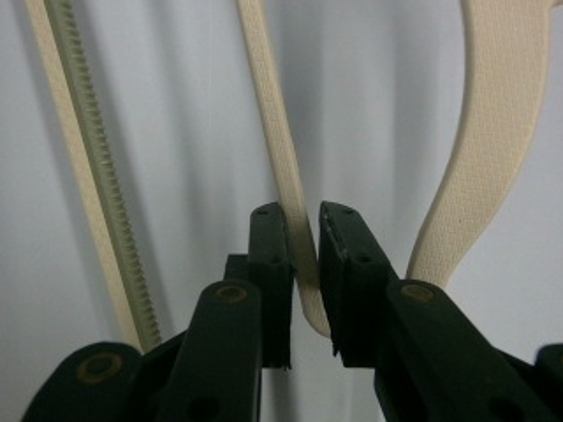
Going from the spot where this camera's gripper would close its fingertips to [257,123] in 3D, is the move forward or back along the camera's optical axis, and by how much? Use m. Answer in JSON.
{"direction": "forward", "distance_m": 0.022}

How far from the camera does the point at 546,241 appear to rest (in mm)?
180

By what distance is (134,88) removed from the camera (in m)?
0.121

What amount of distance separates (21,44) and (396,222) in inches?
5.55

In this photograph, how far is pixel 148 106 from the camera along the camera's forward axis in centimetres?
12.3

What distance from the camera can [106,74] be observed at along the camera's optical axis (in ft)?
0.387

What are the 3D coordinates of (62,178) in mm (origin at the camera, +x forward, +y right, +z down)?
(115, -67, -10)

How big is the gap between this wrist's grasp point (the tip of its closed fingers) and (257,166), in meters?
0.035

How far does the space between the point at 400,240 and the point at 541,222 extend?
75 mm

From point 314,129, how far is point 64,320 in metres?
0.106

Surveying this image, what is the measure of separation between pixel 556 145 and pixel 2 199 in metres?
0.222

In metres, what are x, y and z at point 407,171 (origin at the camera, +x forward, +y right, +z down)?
(0.155, 0.050, -0.016)

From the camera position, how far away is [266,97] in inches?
3.74

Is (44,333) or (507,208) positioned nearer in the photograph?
(44,333)

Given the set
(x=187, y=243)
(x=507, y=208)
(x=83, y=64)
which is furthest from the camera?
(x=507, y=208)

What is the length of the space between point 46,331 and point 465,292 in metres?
0.161

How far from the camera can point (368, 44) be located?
0.480 ft

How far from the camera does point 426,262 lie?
0.094 m

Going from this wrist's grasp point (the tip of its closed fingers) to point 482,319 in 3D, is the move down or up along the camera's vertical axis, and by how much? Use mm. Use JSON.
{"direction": "down", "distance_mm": 42}

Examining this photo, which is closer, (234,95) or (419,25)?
(234,95)

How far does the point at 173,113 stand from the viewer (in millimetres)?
125

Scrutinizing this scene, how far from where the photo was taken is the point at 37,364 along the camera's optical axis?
116 millimetres

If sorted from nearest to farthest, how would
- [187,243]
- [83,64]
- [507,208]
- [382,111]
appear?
[83,64] < [187,243] < [382,111] < [507,208]

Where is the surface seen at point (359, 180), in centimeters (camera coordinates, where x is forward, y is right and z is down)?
(14.8, 3.0, -1.2)

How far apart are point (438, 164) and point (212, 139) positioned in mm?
93

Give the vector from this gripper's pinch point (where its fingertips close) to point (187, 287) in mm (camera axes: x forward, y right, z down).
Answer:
(17, -37, 20)

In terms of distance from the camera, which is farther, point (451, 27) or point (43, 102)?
point (451, 27)
